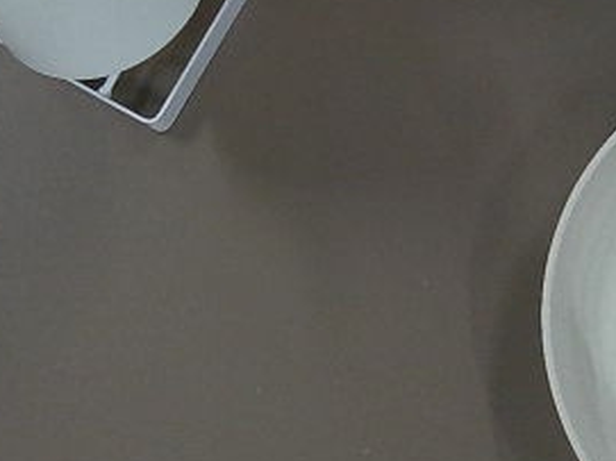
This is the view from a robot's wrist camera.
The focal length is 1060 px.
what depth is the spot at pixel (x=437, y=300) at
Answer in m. Its depth is about 0.397 metres.
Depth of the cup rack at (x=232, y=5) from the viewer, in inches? It's roughly 16.7 inches from the lens.
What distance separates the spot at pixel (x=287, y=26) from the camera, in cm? That's 42.3 centimetres.
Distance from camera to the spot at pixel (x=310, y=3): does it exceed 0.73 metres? No
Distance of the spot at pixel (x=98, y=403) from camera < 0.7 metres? Yes
